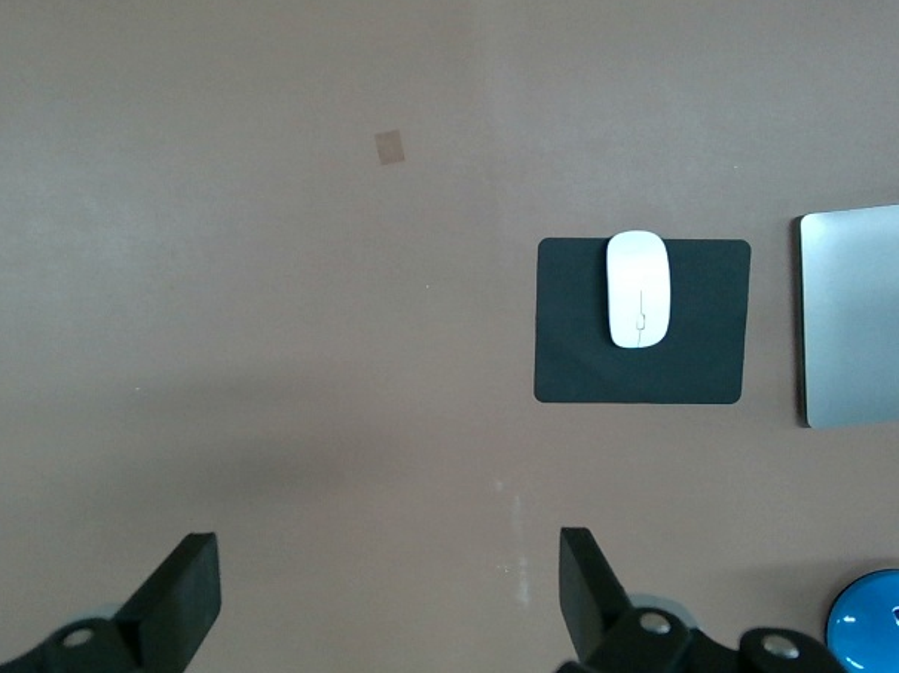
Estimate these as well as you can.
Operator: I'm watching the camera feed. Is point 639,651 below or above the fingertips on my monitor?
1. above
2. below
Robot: 2
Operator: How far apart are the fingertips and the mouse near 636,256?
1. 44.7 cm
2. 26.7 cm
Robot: 1
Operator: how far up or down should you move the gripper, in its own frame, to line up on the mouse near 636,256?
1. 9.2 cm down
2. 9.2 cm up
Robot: 2
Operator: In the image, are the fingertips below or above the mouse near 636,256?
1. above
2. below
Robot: 2
